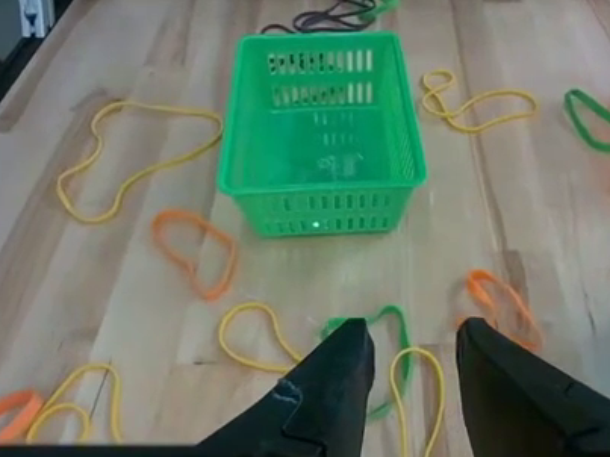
**How wide is the green basket at (321, 167), so I know how far to open the claw?
Options: 11.2 cm | 7.5 cm | 5.0 cm**
11.2 cm

